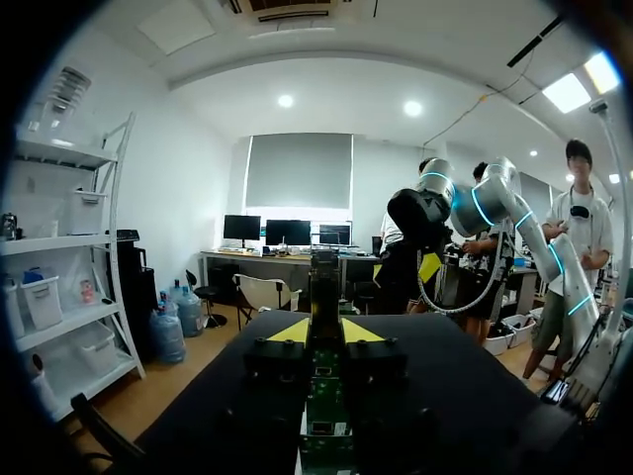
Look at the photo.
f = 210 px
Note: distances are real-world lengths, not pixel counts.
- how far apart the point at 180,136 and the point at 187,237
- 122 cm
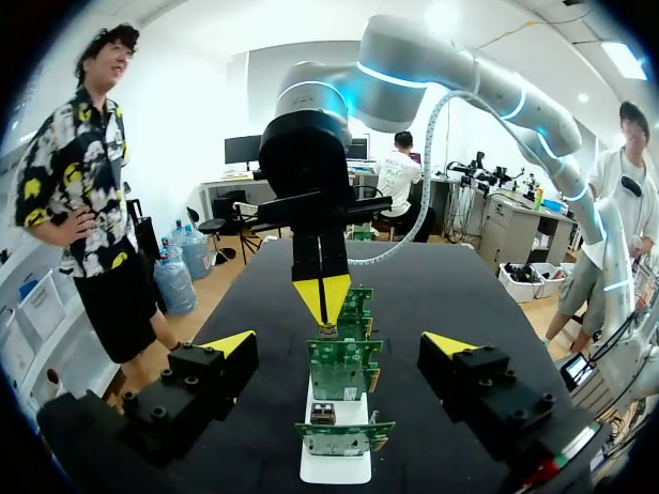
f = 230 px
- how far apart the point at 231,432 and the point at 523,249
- 226 cm
